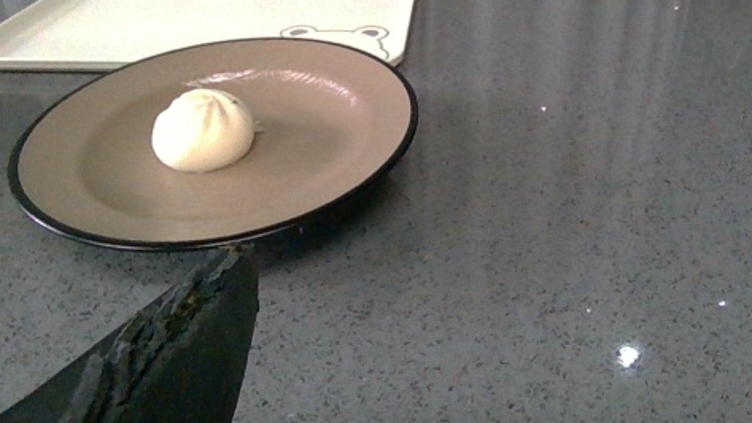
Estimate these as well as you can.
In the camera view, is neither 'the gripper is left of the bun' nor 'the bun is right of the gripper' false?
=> no
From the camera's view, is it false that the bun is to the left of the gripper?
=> no
